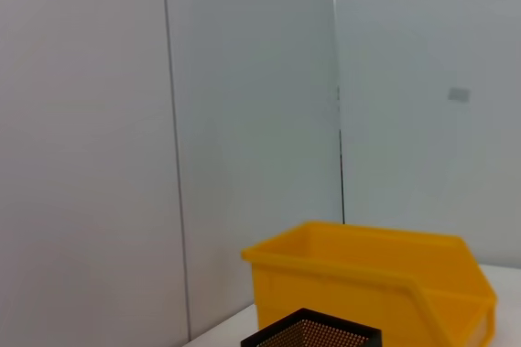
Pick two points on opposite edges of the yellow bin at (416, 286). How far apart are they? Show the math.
True size ≈ 23.7 cm
Opposite edges: (253, 282), (495, 307)
Size in the image = √((495 - 253)² + (307 - 282)²) = 243 px
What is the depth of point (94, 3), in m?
0.522
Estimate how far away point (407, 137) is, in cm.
91.2
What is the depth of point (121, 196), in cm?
55.3
